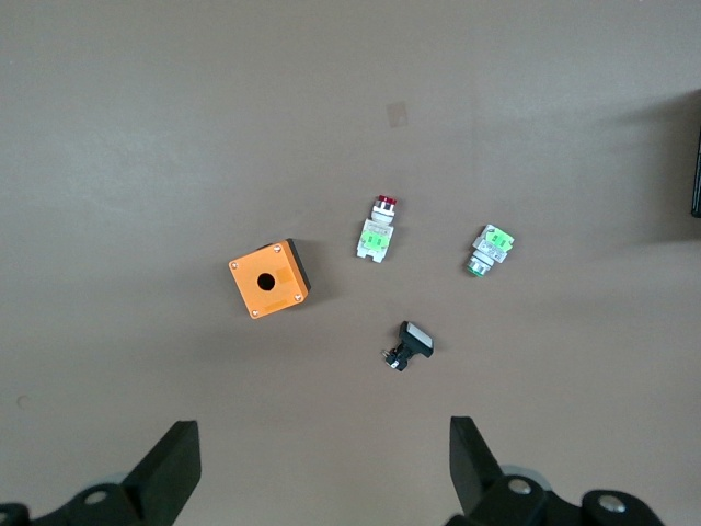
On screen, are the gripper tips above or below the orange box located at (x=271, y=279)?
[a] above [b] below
[b]
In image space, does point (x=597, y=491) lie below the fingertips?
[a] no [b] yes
[b]
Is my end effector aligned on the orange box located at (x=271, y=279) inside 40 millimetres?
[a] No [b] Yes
[a]
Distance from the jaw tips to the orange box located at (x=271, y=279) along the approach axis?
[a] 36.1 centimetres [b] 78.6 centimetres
[a]
